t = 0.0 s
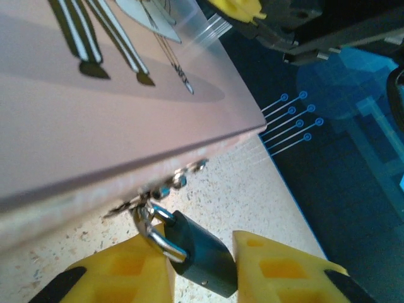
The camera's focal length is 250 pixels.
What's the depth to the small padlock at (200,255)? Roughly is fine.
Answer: 7 centimetres
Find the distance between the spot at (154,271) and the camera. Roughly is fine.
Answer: 6 centimetres
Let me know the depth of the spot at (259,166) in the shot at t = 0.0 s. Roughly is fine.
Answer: 45 centimetres
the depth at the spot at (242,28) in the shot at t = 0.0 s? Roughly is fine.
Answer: 10 centimetres
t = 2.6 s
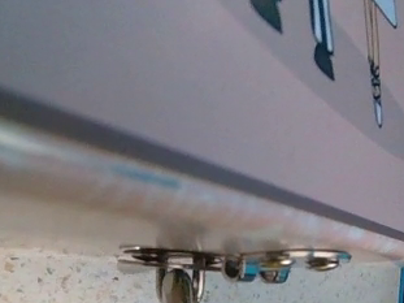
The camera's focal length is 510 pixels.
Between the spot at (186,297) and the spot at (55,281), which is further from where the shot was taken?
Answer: the spot at (55,281)
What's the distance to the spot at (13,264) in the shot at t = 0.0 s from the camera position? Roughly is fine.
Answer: 9 centimetres
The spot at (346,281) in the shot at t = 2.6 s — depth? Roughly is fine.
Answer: 40 centimetres
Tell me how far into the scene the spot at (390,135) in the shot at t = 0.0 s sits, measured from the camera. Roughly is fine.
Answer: 51 centimetres
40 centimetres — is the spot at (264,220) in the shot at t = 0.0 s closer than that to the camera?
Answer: yes
